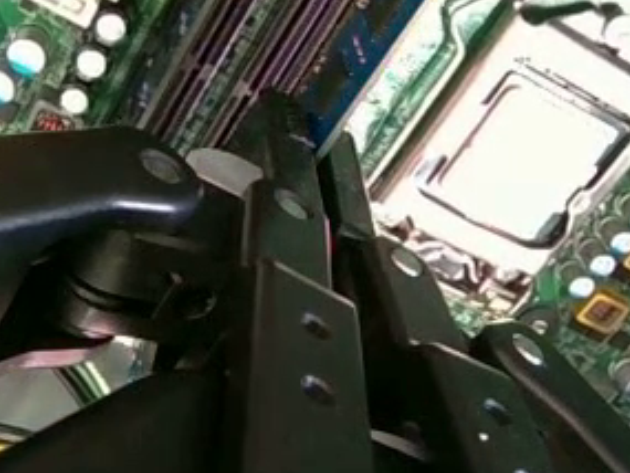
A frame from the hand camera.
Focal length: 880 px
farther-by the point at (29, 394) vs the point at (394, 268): 110 millimetres.
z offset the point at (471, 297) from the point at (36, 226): 129 millimetres.
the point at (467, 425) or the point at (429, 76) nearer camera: The point at (467, 425).
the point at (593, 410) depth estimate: 122 millimetres.
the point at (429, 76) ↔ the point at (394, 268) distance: 72 millimetres.
